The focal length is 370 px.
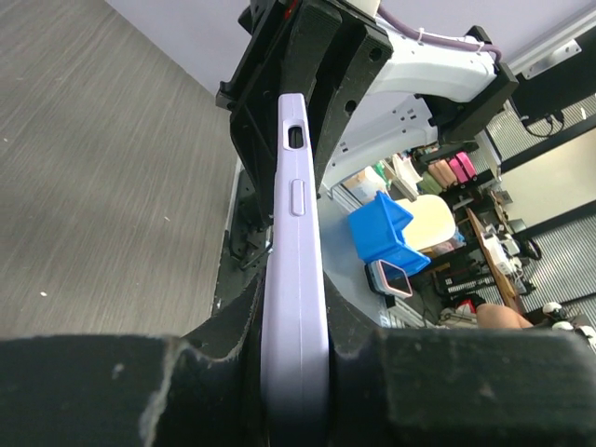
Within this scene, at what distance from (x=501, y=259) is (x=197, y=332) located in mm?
3099

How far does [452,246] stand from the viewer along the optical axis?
3.384m

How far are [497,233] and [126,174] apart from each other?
3312 mm

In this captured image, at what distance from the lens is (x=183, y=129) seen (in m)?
0.620

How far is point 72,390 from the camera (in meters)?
0.031

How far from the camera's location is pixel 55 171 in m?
0.405

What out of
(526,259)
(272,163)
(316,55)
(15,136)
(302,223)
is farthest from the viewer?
(526,259)

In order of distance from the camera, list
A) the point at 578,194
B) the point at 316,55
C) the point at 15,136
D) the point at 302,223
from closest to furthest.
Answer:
the point at 302,223 → the point at 316,55 → the point at 15,136 → the point at 578,194

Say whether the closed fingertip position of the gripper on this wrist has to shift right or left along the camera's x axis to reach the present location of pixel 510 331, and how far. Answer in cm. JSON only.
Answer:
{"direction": "right", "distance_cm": 2.4}

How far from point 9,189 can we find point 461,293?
405.4 cm

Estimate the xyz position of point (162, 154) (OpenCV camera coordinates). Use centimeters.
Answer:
(-20.7, -10.8, 55.2)

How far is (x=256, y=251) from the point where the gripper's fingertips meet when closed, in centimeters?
45.5

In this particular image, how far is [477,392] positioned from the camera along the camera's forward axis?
3.1cm

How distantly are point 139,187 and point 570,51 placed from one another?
3.090 feet

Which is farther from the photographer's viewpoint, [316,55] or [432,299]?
[432,299]

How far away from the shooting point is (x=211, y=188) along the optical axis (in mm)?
606

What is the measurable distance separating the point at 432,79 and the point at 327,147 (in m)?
0.246

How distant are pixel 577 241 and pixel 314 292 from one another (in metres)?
4.736

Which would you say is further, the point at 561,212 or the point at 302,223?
the point at 561,212

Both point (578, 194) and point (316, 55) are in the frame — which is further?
point (578, 194)

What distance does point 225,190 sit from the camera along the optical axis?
632 mm

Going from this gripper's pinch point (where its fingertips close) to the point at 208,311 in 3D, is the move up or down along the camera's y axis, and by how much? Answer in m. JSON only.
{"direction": "down", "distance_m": 0.095}

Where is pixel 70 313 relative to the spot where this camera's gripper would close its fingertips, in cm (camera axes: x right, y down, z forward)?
(-21.9, 6.7, 20.2)

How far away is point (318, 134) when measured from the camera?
219 millimetres

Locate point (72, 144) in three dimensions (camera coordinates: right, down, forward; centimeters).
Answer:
(-27.4, -9.7, 43.7)

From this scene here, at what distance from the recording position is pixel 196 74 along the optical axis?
0.740 m

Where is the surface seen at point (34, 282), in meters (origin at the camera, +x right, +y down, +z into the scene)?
(-0.248, 0.054, 0.340)
